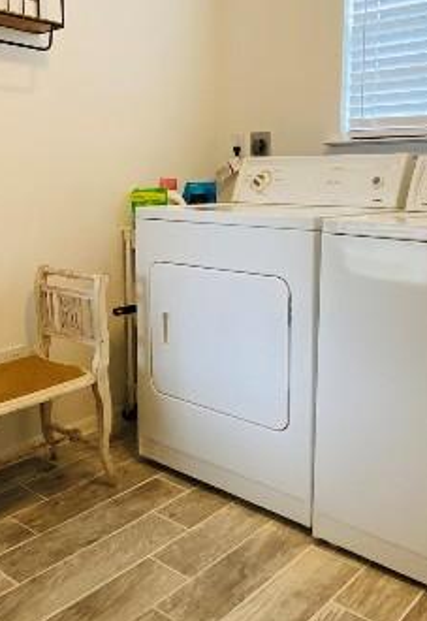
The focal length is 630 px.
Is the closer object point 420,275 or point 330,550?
point 420,275

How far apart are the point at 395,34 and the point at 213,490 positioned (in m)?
1.74

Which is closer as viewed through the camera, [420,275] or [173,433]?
[420,275]

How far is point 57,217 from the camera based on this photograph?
7.62ft

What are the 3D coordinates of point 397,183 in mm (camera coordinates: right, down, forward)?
(601, -414, 1981)

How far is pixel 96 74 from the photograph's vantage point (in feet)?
7.76

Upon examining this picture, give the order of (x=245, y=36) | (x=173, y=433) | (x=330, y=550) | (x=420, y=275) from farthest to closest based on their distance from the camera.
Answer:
(x=245, y=36)
(x=173, y=433)
(x=330, y=550)
(x=420, y=275)

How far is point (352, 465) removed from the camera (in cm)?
166

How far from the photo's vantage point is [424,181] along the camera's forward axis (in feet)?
6.32

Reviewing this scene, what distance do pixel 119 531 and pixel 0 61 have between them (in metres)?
1.55

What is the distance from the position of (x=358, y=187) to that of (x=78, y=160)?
1.04 meters

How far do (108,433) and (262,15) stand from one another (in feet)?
5.99

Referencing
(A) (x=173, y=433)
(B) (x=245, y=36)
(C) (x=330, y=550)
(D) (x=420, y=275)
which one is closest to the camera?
(D) (x=420, y=275)

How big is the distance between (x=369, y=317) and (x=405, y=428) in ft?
0.94

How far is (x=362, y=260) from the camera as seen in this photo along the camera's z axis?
61.2 inches

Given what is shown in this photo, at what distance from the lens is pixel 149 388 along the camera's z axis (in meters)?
2.22

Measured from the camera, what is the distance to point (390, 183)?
200 centimetres

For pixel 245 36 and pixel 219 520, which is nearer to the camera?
pixel 219 520

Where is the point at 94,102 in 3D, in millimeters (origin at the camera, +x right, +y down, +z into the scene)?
(-445, -795, 2376)

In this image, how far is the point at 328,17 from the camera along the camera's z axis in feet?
7.83

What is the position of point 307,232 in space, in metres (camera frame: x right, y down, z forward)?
(0.26, -0.21, 1.66)

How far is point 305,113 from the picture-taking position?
8.25 ft

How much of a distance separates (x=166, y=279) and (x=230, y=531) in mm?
803
